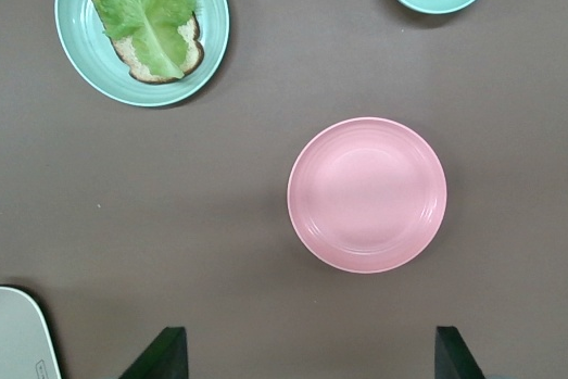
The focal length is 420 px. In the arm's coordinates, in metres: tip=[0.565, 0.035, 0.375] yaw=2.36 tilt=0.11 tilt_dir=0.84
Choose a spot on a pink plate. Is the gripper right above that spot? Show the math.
Pink plate: pixel (367, 194)
Spot straight below the gripper: (329, 168)
Offset right in the picture ≈ 0.049 m
Offset up in the picture ≈ -0.035 m
Picture right, in the arm's axes = (cos(yaw), sin(yaw)) = (cos(2.36), sin(2.36)) = (-0.710, 0.704)
Picture up, in the arm's axes = (-sin(yaw), cos(yaw)) = (-0.704, -0.710)
Move = offset right × picture right + offset up × picture up = 0.049 × (-0.710, 0.704) + (-0.035) × (-0.704, -0.710) = (-0.010, 0.059) m
Target = tip + move = (0.565, 0.035) + (-0.010, 0.059) = (0.555, 0.094) m
Distance to move = √((-0.010)² + 0.059²) = 0.060 m
Lined up (within 0.02 m)? 0.060 ≥ 0.02, so no
